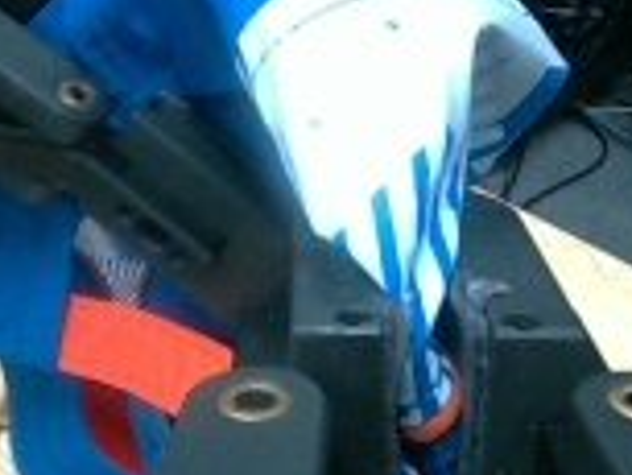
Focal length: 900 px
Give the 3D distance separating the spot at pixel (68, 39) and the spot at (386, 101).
6.8 centimetres.
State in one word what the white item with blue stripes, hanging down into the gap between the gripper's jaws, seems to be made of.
Fabric
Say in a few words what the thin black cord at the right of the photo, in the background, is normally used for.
Carrying power or signals
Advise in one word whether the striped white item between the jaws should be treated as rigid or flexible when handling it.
Flexible
